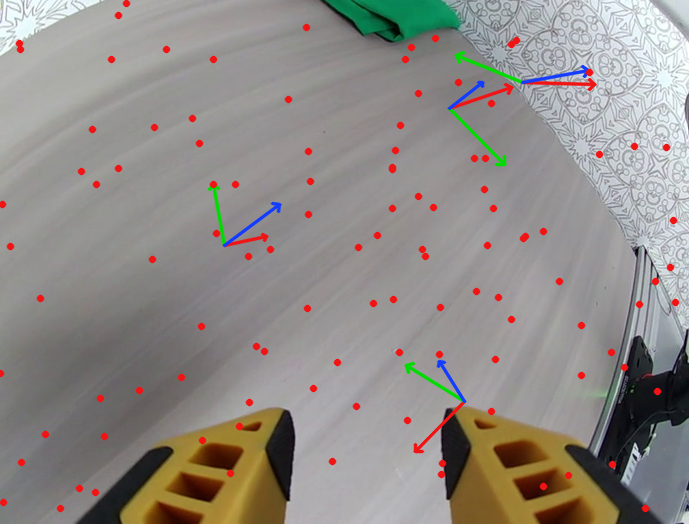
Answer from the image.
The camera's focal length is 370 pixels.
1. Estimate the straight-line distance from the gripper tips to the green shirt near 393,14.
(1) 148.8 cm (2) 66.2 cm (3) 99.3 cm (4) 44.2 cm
(4) 44.2 cm
